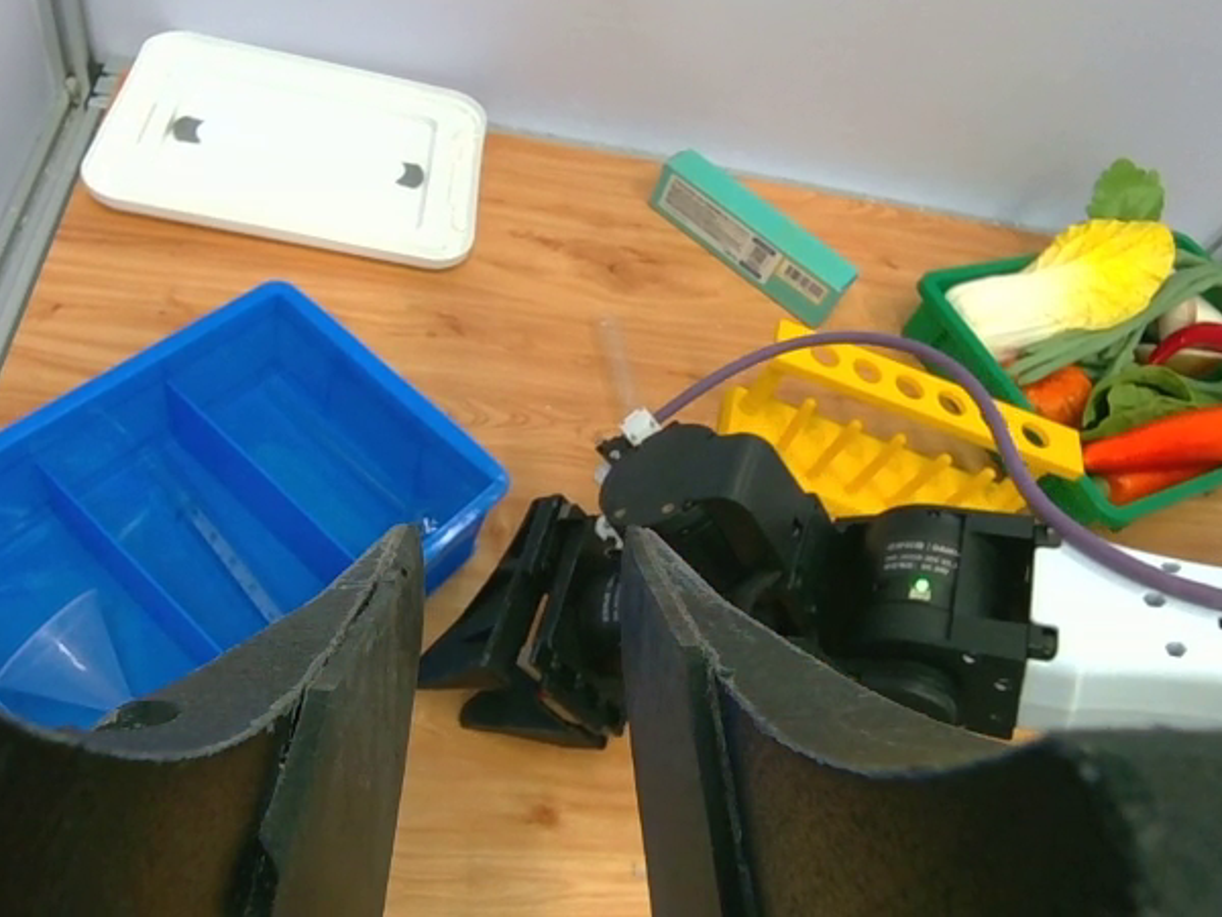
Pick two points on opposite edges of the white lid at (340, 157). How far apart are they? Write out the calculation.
True size ≈ 29.6 cm
Endpoints: (109, 112), (477, 185)
Size in the image = √((477 - 109)² + (185 - 112)²) = 375 px
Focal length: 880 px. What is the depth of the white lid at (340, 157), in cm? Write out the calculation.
Distance from the camera = focal length × true size / size in the image = 880 × 29.6 / 375 = 69.5 cm
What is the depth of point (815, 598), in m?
0.34
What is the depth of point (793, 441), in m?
0.64
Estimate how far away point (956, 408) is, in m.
0.61
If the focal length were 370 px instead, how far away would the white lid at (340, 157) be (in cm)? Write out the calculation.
Distance from the camera = focal length × true size / size in the image = 370 × 29.6 / 375 = 29.2 cm
